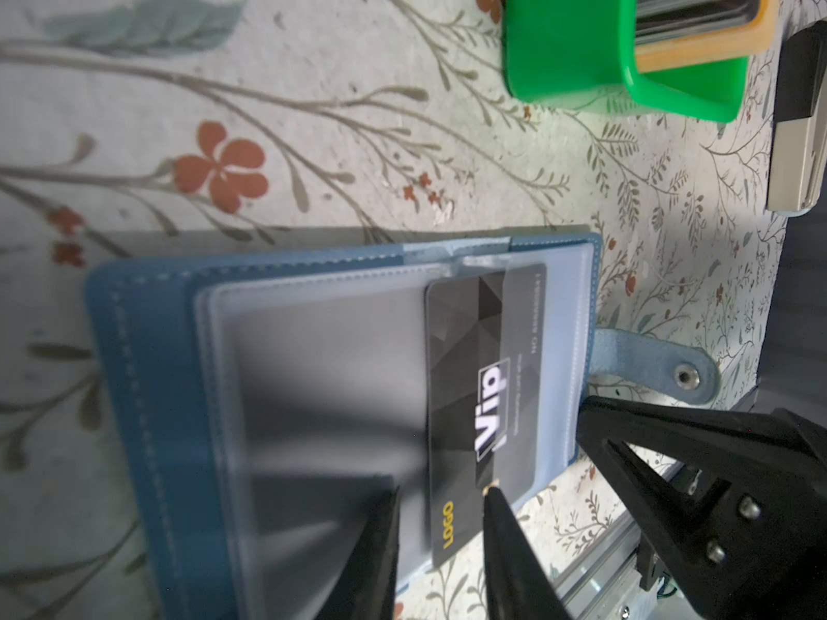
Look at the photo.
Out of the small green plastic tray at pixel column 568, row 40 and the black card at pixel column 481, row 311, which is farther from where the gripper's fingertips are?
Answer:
The small green plastic tray.
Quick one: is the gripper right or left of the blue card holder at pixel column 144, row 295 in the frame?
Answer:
Right.
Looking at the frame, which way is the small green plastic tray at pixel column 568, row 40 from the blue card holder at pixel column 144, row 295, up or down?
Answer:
Up.
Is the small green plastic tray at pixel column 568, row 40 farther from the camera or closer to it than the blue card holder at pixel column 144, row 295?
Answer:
Farther.
